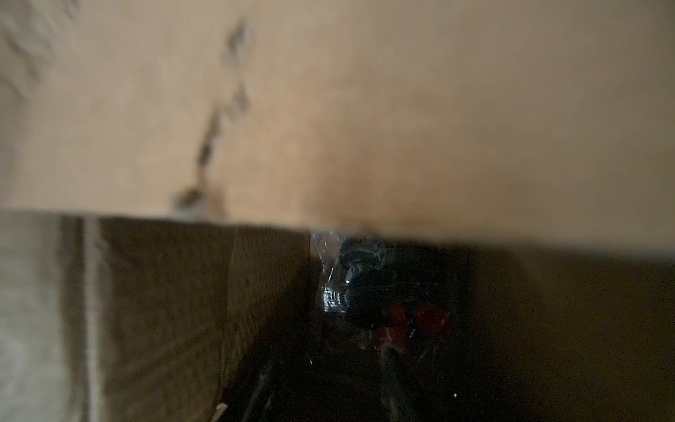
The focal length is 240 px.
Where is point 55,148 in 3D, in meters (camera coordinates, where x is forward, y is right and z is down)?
(0.048, -0.054, -0.015)

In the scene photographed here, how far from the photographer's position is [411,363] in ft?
0.609

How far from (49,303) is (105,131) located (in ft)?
0.133

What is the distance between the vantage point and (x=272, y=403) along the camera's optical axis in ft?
0.285

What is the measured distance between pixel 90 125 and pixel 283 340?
0.143 m

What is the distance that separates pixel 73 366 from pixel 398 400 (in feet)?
0.287

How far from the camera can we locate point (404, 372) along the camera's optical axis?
7.4 centimetres

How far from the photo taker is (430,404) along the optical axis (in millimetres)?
62

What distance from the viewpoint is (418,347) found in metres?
0.185

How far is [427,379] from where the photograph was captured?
18.3cm

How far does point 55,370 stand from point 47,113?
5.6cm

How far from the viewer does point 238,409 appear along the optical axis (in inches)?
2.46

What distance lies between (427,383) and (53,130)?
23.0 cm

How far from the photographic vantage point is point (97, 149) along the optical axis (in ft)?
0.153

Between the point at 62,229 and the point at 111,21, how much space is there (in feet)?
0.137

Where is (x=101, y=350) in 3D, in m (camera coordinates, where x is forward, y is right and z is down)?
(0.061, -0.058, 0.030)

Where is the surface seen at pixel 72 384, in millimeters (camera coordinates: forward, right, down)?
(59, -63, 36)

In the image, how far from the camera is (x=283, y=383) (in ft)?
0.545
